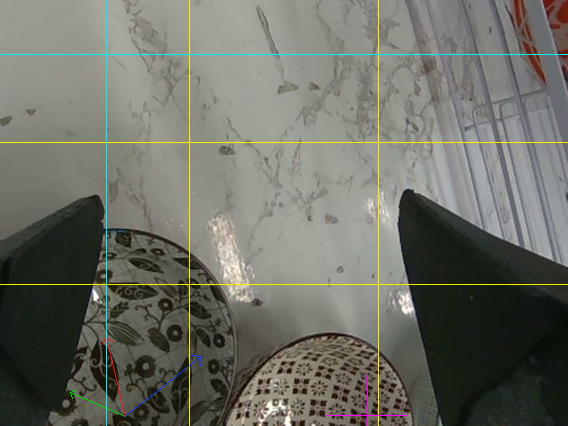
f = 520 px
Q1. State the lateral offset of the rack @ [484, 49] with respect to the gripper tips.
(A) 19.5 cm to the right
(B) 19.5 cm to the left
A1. A

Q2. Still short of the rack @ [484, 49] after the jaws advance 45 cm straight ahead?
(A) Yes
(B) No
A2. B

